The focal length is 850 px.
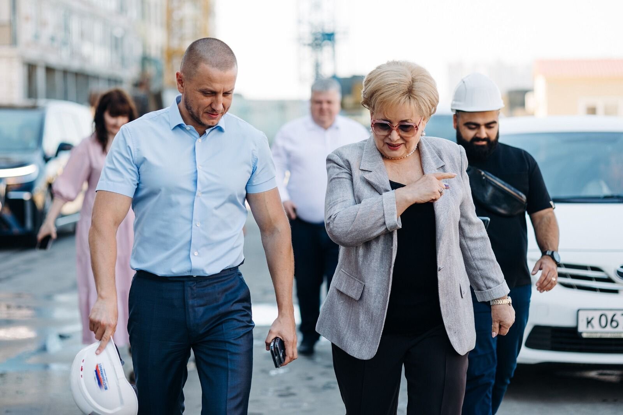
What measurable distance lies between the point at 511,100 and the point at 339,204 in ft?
153

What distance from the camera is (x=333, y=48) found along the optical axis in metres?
57.3

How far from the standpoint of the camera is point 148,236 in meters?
3.10

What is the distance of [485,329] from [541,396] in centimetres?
163

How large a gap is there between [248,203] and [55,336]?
4.35 metres

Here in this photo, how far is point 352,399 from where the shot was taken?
309 cm

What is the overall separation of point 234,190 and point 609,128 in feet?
12.6

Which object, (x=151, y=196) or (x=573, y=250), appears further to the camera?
(x=573, y=250)

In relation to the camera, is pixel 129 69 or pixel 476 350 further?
pixel 129 69

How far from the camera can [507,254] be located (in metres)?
3.92

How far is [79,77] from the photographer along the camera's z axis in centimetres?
5103

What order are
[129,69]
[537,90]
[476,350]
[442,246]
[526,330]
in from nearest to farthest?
[442,246] < [476,350] < [526,330] < [537,90] < [129,69]

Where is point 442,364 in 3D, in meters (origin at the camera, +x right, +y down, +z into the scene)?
(0.47, 0.56, 3.01)

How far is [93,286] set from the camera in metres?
5.60

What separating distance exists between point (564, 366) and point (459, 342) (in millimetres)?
3262

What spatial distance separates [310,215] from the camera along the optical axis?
21.2 ft

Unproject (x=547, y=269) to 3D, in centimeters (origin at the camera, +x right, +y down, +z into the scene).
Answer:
(111, 29, 401)

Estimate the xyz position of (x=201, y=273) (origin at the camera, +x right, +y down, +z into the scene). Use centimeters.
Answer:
(-40, 24, 307)

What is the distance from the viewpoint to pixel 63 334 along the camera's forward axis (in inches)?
279

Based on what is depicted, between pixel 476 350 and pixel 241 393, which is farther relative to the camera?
pixel 476 350

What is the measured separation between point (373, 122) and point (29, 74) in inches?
1694

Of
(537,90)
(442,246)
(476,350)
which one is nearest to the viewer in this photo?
(442,246)

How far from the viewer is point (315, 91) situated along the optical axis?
671 centimetres
